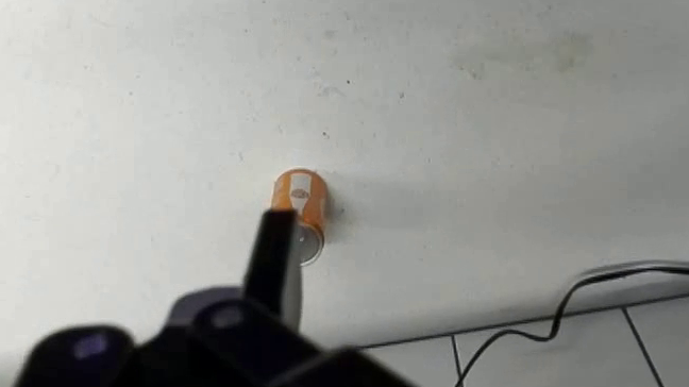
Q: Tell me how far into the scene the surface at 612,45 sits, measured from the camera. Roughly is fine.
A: 75 centimeters
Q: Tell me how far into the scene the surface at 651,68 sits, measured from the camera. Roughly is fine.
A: 76 centimeters
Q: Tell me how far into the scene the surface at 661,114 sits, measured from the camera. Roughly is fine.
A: 79 centimeters
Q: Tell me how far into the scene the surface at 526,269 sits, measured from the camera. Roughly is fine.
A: 89 centimeters
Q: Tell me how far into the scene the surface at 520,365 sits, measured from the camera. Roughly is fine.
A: 89 centimeters
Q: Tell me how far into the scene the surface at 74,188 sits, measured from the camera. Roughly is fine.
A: 83 centimeters
